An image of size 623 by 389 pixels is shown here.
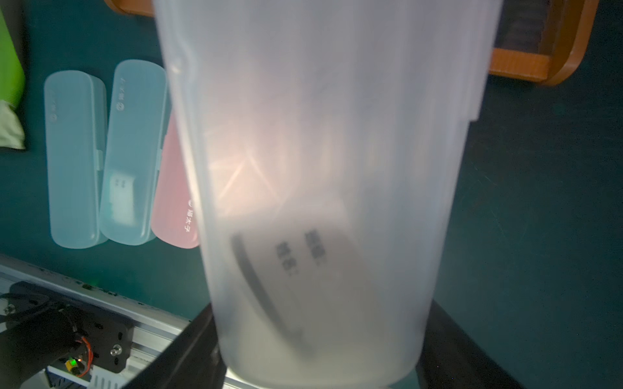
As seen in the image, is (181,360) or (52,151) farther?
(52,151)

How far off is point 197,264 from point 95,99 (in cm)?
24.2

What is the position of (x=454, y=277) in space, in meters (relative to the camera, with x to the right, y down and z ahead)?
(0.164, 0.095, 0.248)

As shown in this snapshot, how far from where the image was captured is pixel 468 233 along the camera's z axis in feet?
0.804

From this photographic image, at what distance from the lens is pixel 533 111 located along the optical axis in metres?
0.232

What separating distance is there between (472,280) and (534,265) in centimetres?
6.5

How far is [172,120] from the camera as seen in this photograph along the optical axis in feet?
0.879

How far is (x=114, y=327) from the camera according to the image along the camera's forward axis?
299mm

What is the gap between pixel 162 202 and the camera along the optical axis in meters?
0.274

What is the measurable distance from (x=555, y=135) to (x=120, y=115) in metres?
0.506

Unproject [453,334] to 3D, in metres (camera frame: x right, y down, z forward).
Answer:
(0.048, 0.046, 0.074)

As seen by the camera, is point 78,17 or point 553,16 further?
point 78,17

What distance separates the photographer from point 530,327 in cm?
24.0

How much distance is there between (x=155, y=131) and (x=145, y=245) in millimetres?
144

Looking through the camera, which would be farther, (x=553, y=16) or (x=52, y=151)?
(x=52, y=151)

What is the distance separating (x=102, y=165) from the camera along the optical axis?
29.9 cm

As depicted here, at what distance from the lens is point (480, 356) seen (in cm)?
6.2
